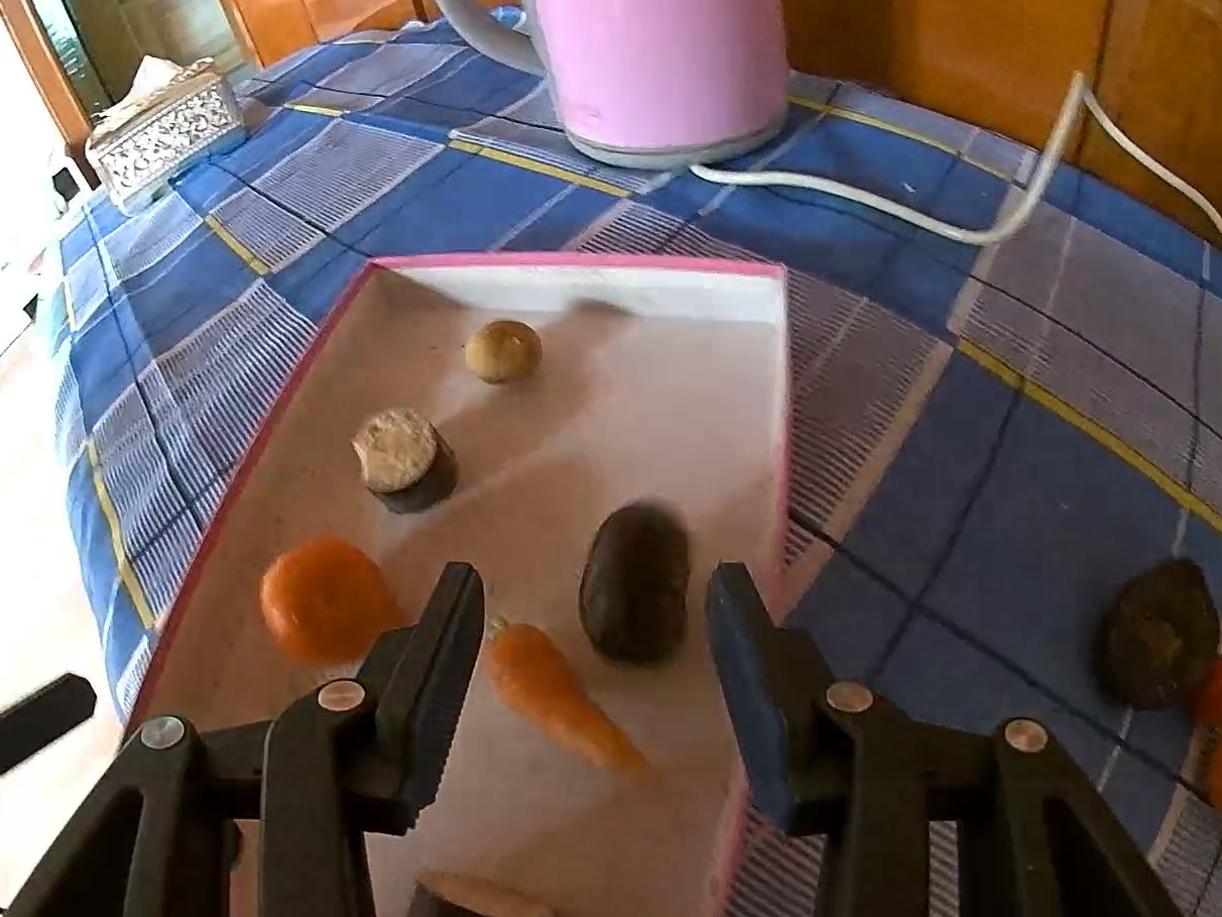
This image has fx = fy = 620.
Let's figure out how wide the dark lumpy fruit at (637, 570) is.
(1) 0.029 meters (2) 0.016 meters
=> (1)
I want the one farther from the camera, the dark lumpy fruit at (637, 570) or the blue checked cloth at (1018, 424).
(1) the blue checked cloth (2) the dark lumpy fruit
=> (1)
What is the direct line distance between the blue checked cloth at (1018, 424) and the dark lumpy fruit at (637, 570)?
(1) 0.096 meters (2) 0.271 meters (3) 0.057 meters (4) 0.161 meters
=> (4)
